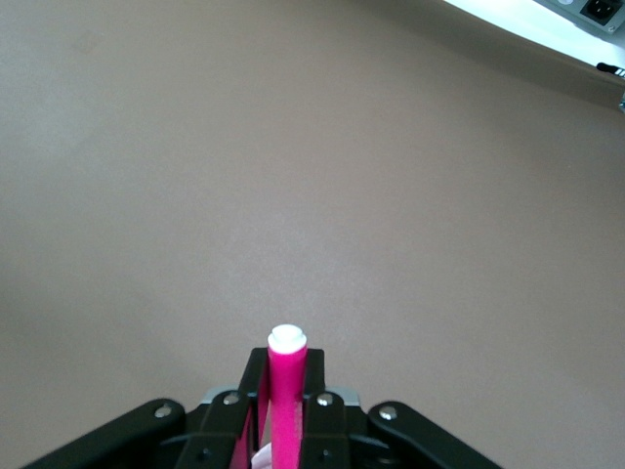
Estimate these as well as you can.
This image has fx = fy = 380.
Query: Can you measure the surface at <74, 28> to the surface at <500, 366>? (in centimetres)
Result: It's about 54.0 cm.
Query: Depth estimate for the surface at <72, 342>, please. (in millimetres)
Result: It's 289 mm away.
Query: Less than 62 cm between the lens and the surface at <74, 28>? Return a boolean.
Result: true
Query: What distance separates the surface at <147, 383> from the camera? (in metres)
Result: The depth is 0.279 m.
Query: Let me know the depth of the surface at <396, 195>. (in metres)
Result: I'd say 0.342 m.
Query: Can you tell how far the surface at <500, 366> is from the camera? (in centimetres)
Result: Close to 28.8 cm.
